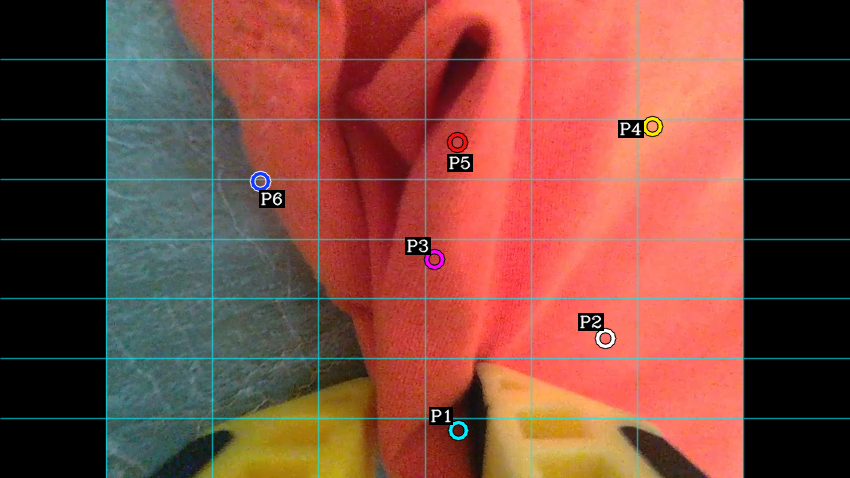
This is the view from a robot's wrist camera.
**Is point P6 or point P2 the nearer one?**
point P6

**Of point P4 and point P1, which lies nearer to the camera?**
point P1

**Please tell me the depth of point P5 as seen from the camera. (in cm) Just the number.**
7.3

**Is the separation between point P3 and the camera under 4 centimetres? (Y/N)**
N.

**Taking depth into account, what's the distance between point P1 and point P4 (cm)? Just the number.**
9.7

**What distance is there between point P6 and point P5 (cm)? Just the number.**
3.8

